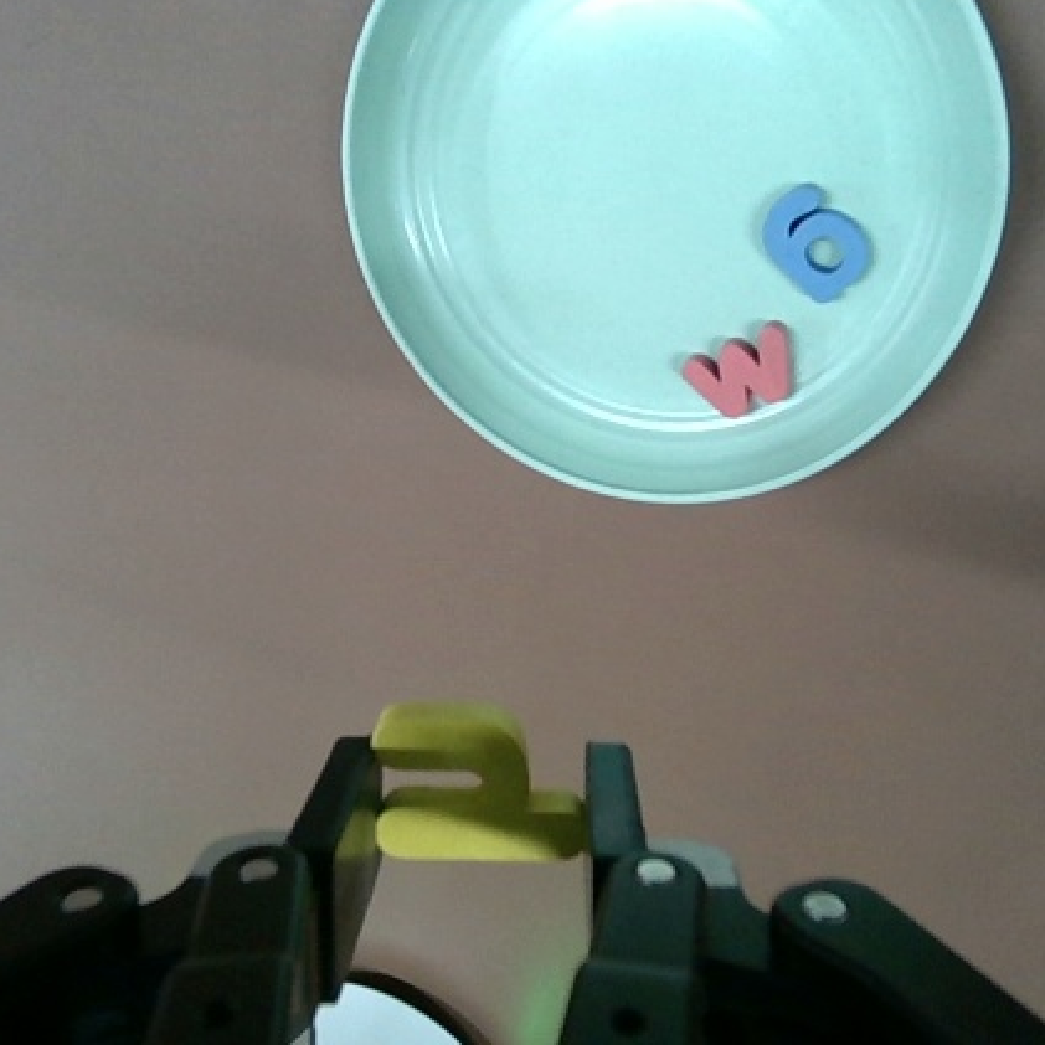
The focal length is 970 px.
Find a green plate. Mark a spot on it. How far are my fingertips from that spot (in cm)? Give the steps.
Where the fingertips would meet: pixel (481, 823), depth: about 16.4 cm
Green plate: pixel (619, 45), depth: about 28.9 cm
Ahead = object depth - fingertip depth = 28.9 - 16.4 = 12.5 cm
Right of the fingertips: about 3.4 cm
Down from the fingertips: about -18.7 cm
Straight-line distance = sqrt(ahead^2 + right^2 + down^2) = sqrt(12.5^2 + 3.4^2 + (-18.7)^2) = 22.7 cm
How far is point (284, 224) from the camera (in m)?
0.359
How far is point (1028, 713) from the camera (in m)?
0.342
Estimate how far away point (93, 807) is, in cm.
57.9
